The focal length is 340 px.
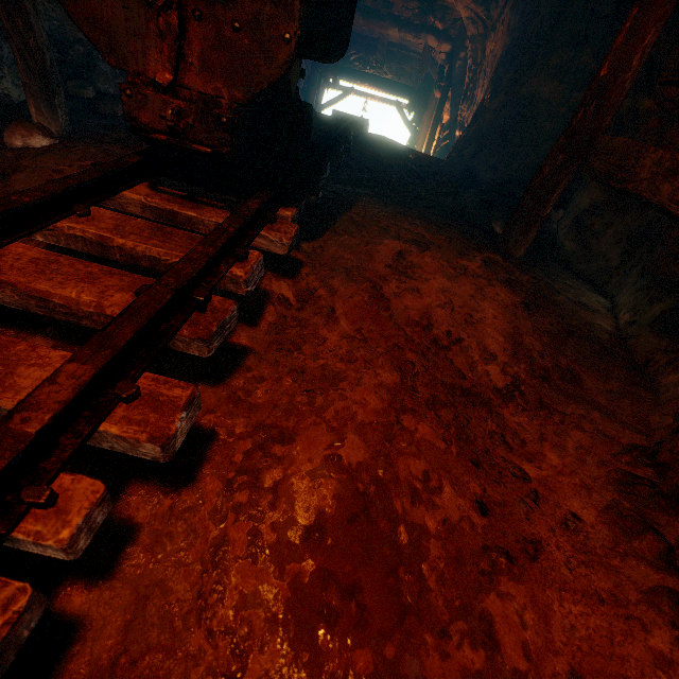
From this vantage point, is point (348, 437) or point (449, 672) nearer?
point (449, 672)

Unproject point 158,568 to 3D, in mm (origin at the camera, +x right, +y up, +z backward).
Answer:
(-446, -564, -837)

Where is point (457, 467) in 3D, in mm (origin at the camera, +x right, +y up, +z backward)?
(422, -456, -1211)

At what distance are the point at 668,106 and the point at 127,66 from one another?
3.55m

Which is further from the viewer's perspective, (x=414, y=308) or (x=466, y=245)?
(x=466, y=245)

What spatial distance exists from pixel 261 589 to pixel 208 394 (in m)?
0.67

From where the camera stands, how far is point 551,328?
216 centimetres

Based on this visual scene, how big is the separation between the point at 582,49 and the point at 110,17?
16.1ft

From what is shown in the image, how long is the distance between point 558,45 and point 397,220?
12.5 feet

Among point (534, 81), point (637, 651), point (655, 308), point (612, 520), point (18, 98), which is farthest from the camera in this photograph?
point (534, 81)

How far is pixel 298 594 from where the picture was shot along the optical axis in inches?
31.7

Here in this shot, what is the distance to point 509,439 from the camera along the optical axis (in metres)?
1.47

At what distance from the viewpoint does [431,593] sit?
90 centimetres

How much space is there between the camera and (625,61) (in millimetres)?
2111

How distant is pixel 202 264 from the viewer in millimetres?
1230

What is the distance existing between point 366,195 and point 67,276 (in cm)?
298

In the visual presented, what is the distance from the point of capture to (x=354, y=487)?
40.9 inches

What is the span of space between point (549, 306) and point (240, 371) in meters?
2.11

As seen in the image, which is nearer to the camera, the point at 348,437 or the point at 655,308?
the point at 348,437

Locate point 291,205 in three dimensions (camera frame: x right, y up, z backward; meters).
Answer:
(-0.30, 0.82, -2.08)

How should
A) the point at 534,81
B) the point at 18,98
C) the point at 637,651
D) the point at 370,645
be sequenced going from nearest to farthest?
1. the point at 370,645
2. the point at 637,651
3. the point at 18,98
4. the point at 534,81

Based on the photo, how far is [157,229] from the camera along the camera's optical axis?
59.8 inches

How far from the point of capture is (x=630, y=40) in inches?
81.0
